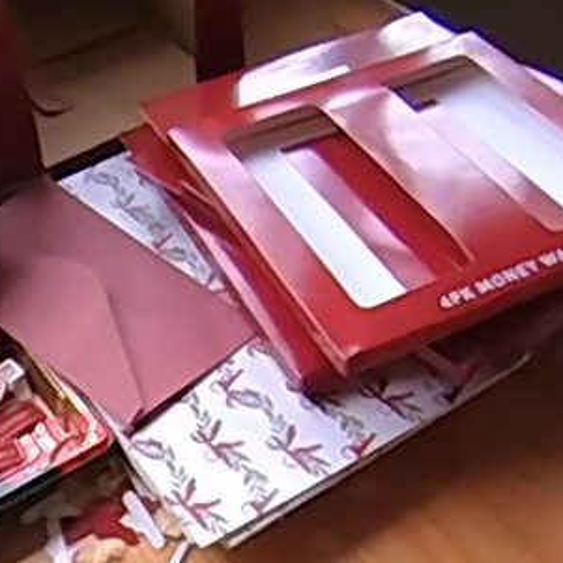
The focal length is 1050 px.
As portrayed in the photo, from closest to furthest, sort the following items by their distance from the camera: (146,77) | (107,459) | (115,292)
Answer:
(107,459) < (115,292) < (146,77)

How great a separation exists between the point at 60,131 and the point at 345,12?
0.896 feet

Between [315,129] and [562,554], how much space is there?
0.796 ft

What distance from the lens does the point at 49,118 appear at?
2.279 feet

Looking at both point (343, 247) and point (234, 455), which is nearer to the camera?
point (234, 455)

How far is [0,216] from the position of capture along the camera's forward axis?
23.50 inches

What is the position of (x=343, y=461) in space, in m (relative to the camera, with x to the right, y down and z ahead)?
(0.026, 0.077, 0.467)

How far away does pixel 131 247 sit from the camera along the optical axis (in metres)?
0.571

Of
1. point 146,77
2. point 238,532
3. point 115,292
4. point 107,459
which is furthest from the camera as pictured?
point 146,77

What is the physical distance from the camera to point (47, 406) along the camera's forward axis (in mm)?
516

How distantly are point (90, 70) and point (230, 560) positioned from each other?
441 millimetres

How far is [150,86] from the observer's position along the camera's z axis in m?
0.713

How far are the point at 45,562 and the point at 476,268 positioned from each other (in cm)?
22.9

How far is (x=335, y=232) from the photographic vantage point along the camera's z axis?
532mm

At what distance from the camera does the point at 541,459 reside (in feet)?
1.610

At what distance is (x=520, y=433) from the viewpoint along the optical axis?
498 millimetres

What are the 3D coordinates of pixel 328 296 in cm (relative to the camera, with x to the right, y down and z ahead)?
(2.0, 0.6, 47.0)

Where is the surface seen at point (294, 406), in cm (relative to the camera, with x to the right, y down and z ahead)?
(0.5, 5.7, 48.9)

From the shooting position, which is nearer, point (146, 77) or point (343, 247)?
point (343, 247)

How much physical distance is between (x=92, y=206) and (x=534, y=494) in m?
0.281

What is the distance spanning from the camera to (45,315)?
52.7 centimetres

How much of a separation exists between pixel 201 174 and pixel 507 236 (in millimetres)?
155

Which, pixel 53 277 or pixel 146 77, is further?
pixel 146 77
